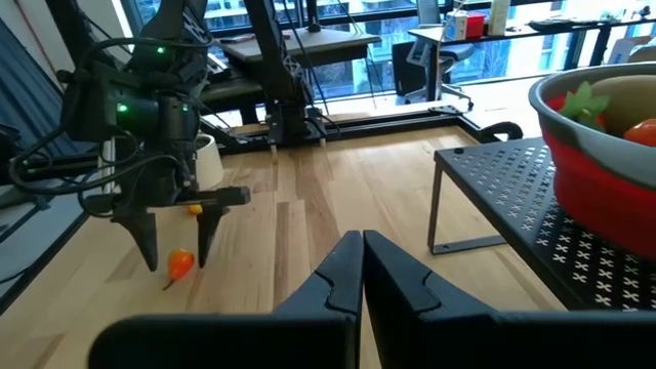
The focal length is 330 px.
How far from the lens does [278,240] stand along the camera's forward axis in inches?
17.96

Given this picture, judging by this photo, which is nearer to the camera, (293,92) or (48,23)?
(293,92)

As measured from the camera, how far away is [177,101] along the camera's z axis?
376mm

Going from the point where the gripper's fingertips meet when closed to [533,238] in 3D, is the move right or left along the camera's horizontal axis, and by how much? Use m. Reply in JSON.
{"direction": "right", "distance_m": 0.121}

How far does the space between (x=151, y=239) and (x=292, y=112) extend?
40.6cm

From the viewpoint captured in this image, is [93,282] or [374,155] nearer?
[93,282]

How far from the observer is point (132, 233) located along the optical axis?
1.270 feet

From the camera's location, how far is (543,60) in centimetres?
356.3

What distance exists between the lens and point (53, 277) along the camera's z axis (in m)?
0.428

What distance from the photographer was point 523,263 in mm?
380

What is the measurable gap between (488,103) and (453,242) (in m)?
3.278

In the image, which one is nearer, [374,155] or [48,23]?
[374,155]

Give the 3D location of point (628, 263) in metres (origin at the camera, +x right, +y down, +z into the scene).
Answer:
(0.171, 0.046, 0.192)

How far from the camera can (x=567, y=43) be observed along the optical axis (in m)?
3.486

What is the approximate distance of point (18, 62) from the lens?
231.9 cm

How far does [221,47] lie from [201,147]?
0.833 metres

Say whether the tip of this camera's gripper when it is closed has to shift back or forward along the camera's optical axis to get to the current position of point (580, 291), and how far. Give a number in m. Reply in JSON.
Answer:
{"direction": "forward", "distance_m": 0.070}

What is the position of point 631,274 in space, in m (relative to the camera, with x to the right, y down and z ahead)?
(0.167, 0.051, 0.185)

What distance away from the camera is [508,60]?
3523 mm

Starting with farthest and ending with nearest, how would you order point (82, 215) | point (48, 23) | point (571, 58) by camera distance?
point (571, 58) → point (48, 23) → point (82, 215)

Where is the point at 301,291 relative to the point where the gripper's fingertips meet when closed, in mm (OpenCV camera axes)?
(-17, 3, -43)

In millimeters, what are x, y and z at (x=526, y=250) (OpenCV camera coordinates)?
(124, 43, 214)

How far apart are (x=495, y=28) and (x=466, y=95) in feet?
3.910

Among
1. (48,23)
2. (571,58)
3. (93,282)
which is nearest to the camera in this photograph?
(93,282)

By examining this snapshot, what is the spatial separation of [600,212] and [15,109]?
314.2 centimetres

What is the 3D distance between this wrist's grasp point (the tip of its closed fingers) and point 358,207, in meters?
0.401

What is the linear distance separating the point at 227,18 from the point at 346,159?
3.222 metres
